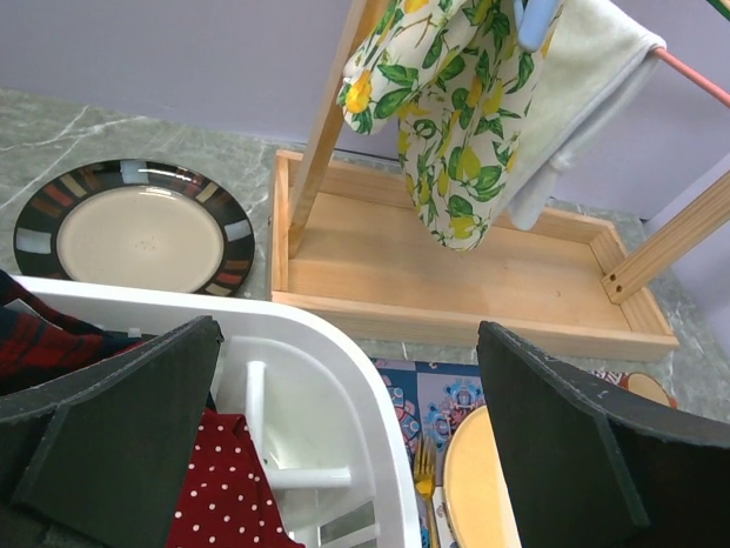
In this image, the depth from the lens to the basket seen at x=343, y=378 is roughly 323 mm.
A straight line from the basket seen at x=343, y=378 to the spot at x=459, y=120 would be 192 mm long.
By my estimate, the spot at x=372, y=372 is 311 mm from the camera.
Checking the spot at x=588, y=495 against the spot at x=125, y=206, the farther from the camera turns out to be the spot at x=125, y=206.
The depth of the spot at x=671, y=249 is 631 mm.
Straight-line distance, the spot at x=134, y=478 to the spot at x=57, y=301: 218 mm.
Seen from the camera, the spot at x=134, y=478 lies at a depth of 96 mm.
